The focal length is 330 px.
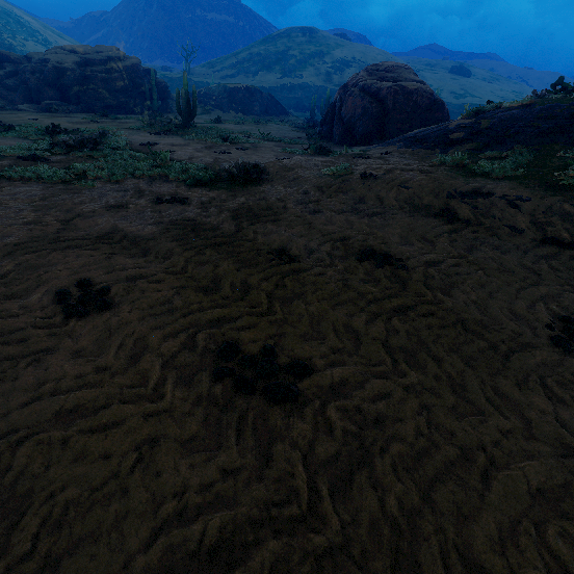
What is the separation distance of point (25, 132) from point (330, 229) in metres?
15.5

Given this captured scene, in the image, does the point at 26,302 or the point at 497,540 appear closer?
the point at 497,540

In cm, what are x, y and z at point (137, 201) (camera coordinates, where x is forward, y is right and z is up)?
(679, -303, 176)

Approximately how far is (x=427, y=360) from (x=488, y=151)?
8.76 m

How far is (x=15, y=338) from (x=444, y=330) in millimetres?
4023

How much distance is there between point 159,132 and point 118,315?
16612 mm

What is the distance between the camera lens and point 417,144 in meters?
11.7

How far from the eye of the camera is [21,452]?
2.10m

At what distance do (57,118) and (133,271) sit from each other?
872 inches

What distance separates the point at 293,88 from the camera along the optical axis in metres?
61.2

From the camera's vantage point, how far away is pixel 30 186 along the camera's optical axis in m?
7.28

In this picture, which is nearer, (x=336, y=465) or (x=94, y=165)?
(x=336, y=465)

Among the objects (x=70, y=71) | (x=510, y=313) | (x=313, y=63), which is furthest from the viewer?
(x=313, y=63)

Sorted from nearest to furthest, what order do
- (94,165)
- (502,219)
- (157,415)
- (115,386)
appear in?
1. (157,415)
2. (115,386)
3. (502,219)
4. (94,165)

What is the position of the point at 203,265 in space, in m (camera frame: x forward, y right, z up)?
(4.43, -1.10, 0.29)

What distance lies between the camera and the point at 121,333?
3.13m

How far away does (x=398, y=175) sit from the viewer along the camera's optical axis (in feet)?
24.5

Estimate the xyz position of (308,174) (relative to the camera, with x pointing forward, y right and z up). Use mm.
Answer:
(8783, 584, 3031)

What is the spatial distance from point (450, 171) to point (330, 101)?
34.0 m

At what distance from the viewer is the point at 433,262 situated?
4708mm

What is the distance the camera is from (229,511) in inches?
74.3

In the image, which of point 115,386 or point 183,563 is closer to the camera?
point 183,563

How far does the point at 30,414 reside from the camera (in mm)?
2354
